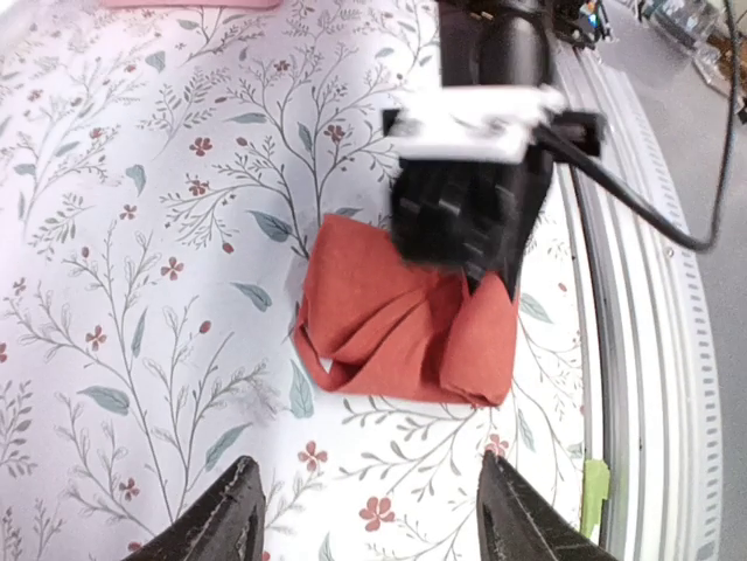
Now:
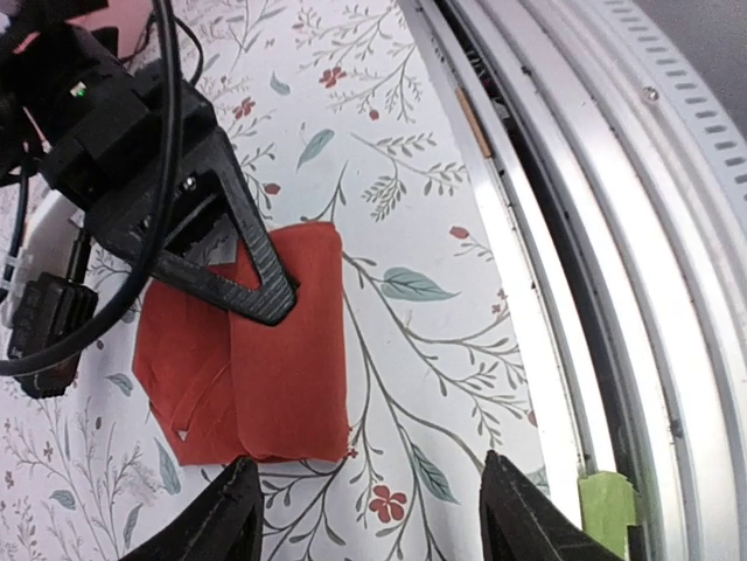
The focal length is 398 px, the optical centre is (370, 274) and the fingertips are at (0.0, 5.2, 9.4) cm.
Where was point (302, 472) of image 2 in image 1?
[443, 415]
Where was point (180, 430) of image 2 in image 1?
[329, 359]
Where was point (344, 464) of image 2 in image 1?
[474, 414]
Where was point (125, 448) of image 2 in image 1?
[243, 361]
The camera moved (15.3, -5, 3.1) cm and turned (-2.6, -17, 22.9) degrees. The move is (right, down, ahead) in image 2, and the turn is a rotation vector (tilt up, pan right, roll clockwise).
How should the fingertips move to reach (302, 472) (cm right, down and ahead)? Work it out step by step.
Match in image 1: (443, 415)
Lens distortion: noticeable, but triangulation still works here
With the camera's turn undone = (443, 415) rotated by (2.6, 17, -22.9) degrees = (625, 343)
Shift in x = 625 - 302 = 323 px
Pixels from centre = 625 - 370 = 255 px
Depth = (focal length · move right - pixels from centre · move ahead) / shift = (398 · 15.3 - 255 · 3.1) / 323 = (6089.4 - 790.5) / 323 = 5298.9 / 323 = 16.4 cm
Right of the camera ≈ -3.1 cm
Down from the camera ≈ 9.0 cm
Offset = (right, down, depth) - fingertips = (-3.1, 9.0, 16.4) - (0.0, 5.2, 9.4) = (-3.1, 3.8, 7.0) cm
Between the fingers? no
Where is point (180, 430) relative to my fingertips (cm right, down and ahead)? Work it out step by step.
Match in image 1: (329, 359)
Lens distortion: too large to triangulate
Depth ≈ 17.0 cm
Right of the camera ≈ -9.3 cm
Down from the camera ≈ 7.6 cm
Offset = (right, down, depth) - fingertips = (-9.3, 7.6, 17.0) - (0.0, 5.2, 9.4) = (-9.3, 2.4, 7.6) cm
Between the fingers? no
